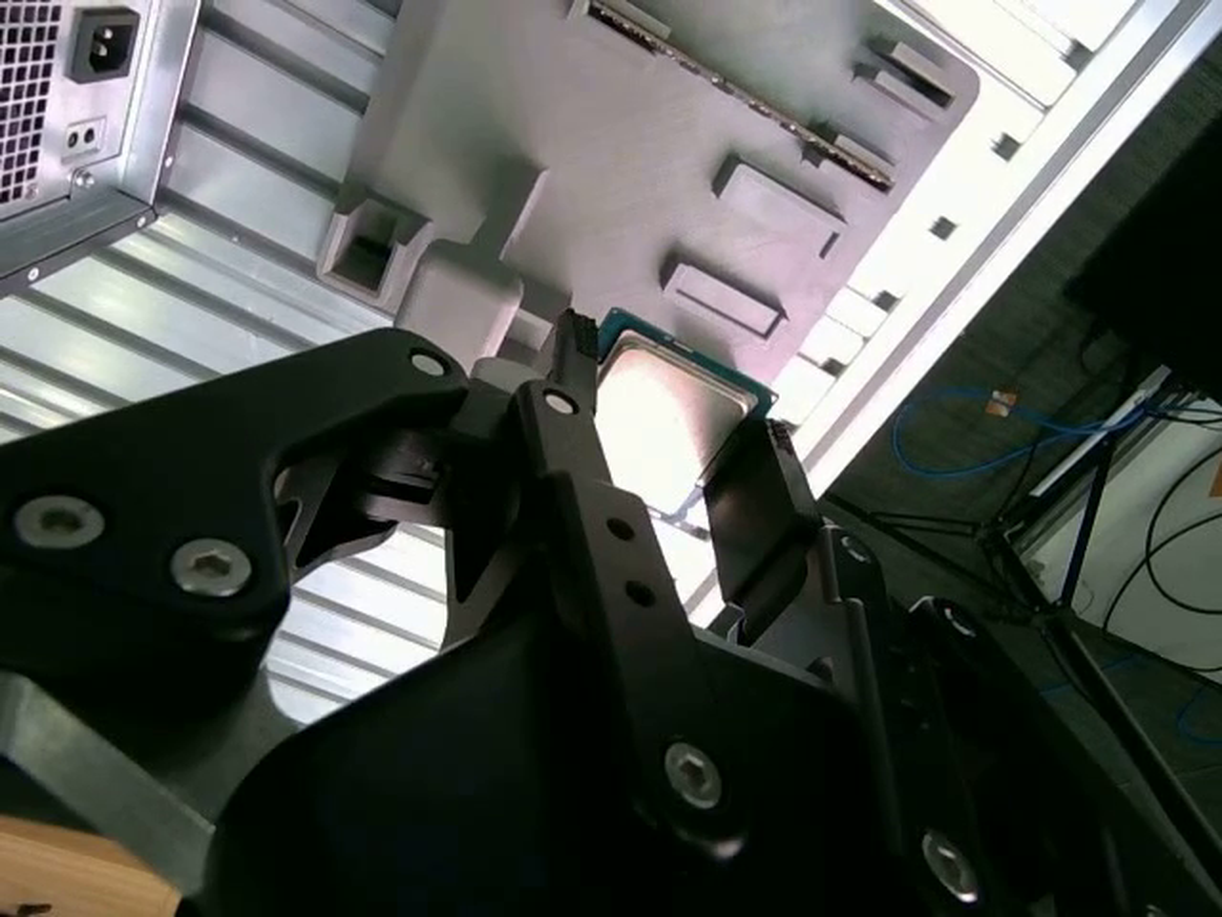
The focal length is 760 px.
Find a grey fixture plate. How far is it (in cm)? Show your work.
Pixel: (489, 85)
Edges: (396, 31), (888, 219)
Size in the image = √((888 − 396)² + (219 − 31)²) = 527 px
Real size ≈ 21.8 cm
Depth = focal length × real size / size in the image = 760 × 21.8 / 527 = 31.4 cm
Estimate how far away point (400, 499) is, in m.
0.112
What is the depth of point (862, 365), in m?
0.374
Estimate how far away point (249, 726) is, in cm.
6.6
